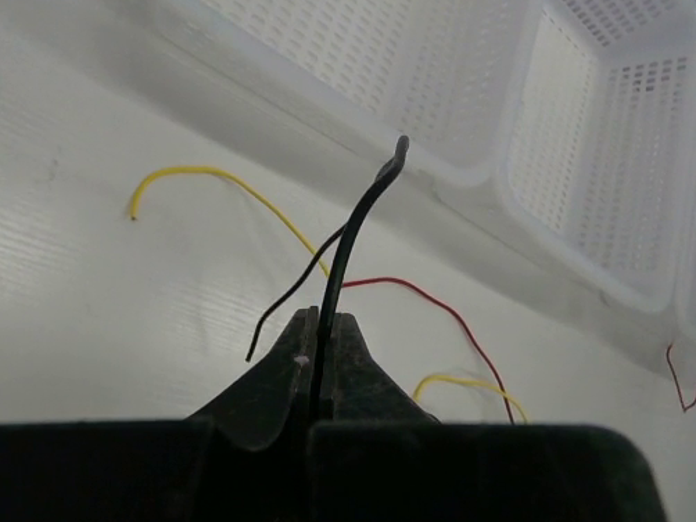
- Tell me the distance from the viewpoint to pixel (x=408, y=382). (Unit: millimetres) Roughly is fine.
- 449 mm.
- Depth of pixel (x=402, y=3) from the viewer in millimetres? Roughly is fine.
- 463 mm.
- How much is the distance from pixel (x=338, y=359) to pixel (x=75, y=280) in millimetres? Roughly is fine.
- 263 mm.
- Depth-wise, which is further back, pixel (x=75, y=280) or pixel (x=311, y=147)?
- Pixel (x=311, y=147).
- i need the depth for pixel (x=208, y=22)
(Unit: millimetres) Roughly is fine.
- 261 mm.
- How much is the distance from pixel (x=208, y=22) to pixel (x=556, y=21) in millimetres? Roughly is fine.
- 457 mm.
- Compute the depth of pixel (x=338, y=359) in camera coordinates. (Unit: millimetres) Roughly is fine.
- 104 mm.
